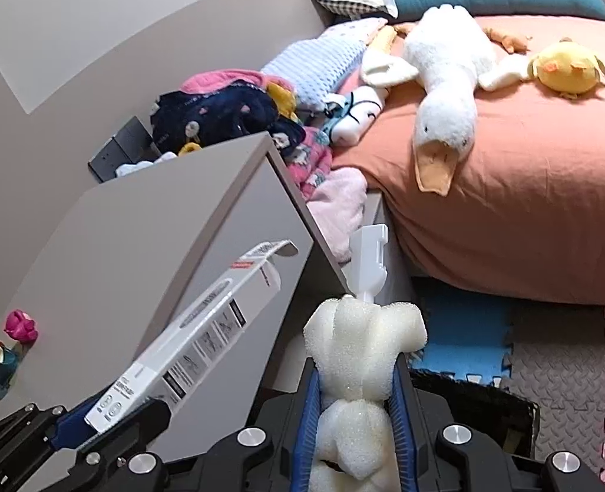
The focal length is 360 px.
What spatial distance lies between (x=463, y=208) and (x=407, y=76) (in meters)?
0.432

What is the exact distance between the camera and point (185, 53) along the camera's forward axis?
2.939ft

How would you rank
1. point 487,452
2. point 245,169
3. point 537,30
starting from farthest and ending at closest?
point 537,30
point 245,169
point 487,452

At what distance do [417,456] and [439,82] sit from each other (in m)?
0.875

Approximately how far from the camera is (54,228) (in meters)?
0.615

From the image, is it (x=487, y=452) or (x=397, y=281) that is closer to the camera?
(x=487, y=452)

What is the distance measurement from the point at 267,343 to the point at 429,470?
36.6cm

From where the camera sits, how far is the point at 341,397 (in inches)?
4.11

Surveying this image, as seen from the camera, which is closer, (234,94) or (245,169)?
(245,169)

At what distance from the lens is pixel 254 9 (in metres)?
1.144

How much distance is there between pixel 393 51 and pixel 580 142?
34.40 inches

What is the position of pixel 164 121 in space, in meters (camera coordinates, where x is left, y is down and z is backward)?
(0.312, -0.275, -0.730)

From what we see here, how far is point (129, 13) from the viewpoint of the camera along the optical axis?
2.322ft

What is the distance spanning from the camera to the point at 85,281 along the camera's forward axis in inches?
15.09

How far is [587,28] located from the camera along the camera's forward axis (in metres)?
0.961

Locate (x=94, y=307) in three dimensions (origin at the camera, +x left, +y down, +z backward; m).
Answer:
(0.221, 0.058, -0.332)

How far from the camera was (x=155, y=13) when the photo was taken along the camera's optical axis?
78.0cm

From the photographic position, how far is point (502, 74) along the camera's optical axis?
791 mm

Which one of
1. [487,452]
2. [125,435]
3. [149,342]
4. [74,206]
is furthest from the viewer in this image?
[74,206]

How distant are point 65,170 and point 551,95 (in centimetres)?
116.2

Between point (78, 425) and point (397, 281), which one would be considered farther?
point (397, 281)

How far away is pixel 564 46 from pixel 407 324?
1.034m

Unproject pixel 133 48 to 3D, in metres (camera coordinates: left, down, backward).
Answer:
(0.440, -0.496, -0.741)
